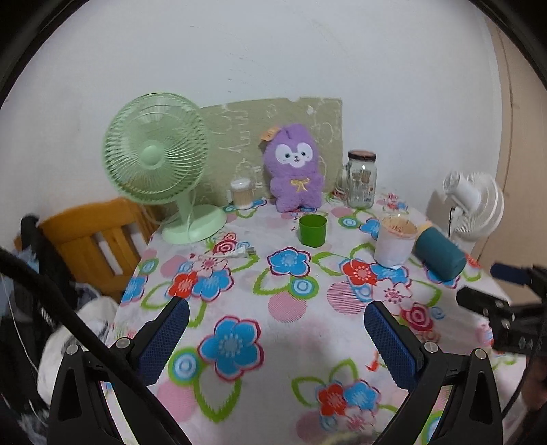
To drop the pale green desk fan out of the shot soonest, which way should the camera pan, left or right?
right

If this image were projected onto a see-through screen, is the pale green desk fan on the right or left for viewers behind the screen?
right

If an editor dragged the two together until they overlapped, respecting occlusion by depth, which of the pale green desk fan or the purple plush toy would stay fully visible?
the pale green desk fan

